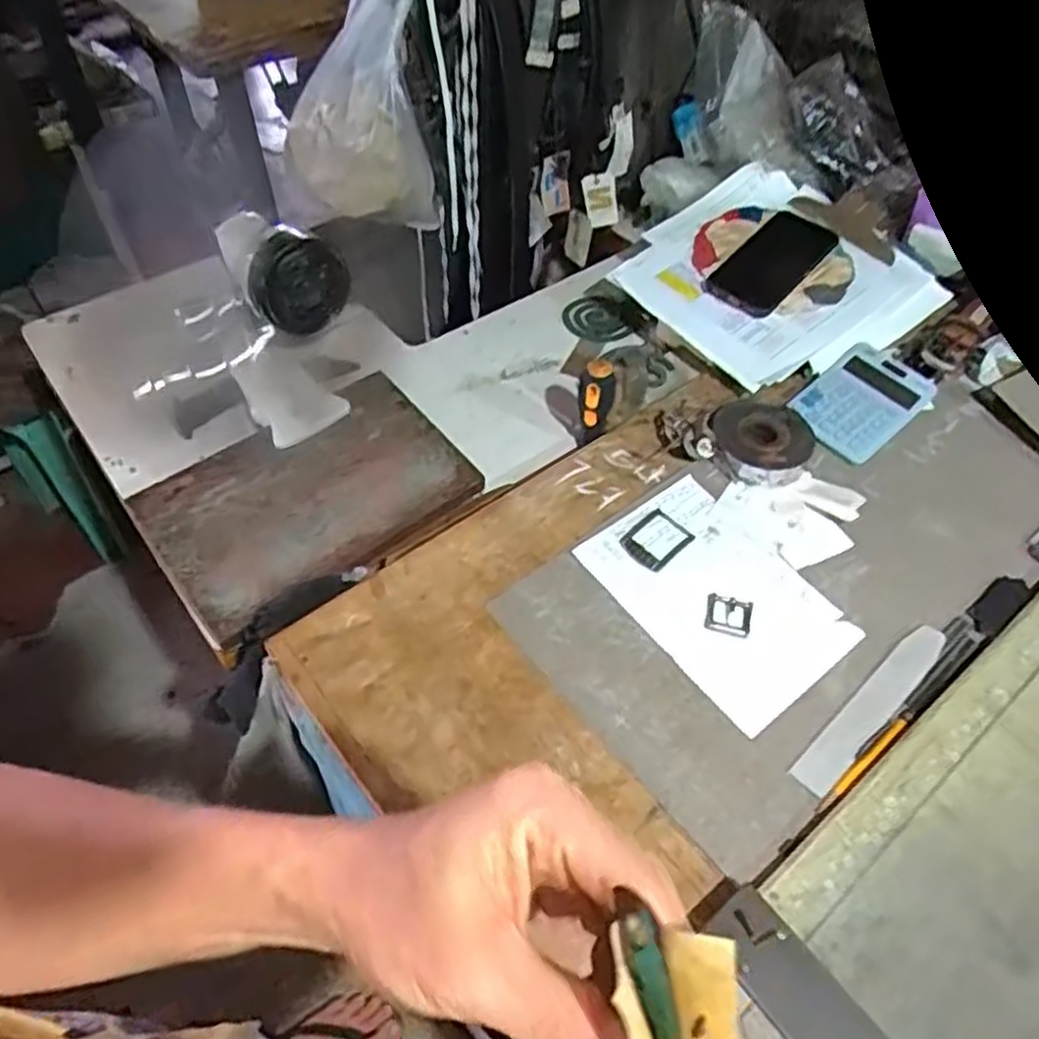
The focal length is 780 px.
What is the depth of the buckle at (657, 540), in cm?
70.3
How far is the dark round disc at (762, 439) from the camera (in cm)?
77.0
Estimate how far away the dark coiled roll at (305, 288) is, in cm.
59.0
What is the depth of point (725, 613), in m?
0.655
